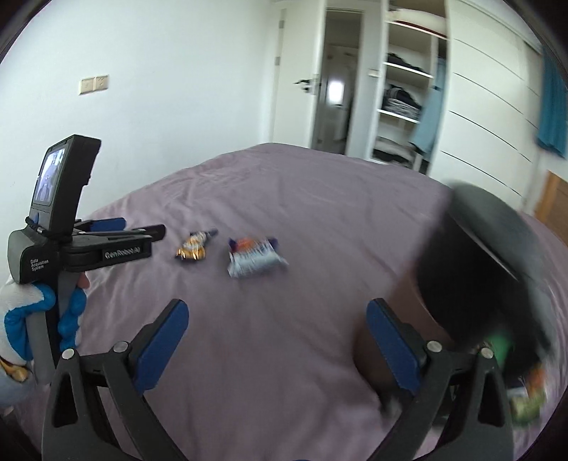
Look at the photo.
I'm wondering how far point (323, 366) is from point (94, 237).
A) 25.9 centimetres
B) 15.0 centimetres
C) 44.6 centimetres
A
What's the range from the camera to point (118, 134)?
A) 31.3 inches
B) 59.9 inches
A
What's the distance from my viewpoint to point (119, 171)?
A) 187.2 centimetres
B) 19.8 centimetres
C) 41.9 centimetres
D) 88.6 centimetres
D
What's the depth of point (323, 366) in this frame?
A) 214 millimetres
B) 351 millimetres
A
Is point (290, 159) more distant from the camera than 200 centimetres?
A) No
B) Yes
A
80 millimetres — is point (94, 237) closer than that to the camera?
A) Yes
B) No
B
